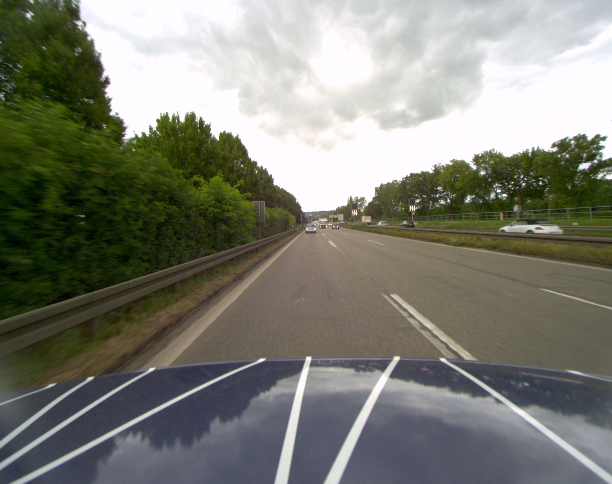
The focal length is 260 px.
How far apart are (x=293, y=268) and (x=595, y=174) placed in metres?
36.8

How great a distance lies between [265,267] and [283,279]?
261 cm

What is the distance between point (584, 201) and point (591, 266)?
29.4 m

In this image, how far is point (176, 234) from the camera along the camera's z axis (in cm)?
648

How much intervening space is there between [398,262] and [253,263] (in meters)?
5.78

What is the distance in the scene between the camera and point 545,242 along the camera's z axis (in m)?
10.4

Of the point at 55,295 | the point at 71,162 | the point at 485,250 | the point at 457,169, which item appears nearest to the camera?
the point at 55,295

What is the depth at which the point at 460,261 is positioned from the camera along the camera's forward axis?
9.95m

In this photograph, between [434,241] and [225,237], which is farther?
[434,241]

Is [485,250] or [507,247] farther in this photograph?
[485,250]

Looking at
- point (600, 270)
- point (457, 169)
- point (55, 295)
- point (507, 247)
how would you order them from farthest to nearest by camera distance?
1. point (457, 169)
2. point (507, 247)
3. point (600, 270)
4. point (55, 295)

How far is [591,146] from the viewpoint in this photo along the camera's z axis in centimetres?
2563

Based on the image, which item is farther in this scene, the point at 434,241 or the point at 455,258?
the point at 434,241

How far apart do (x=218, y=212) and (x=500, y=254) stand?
12206 mm

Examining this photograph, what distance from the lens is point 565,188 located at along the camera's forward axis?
28368 millimetres

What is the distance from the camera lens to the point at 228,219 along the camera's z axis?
957cm

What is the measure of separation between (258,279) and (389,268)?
451 centimetres

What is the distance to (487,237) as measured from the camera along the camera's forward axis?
545 inches

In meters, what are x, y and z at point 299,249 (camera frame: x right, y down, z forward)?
(-0.43, 0.45, 17.34)

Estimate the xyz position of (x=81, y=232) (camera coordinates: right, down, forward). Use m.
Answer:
(-3.35, -0.15, 3.93)

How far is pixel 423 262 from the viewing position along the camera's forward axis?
9.97 metres

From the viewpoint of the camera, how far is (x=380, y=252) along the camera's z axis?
14214 mm

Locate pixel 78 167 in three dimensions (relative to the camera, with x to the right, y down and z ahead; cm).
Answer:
(-335, -110, 383)
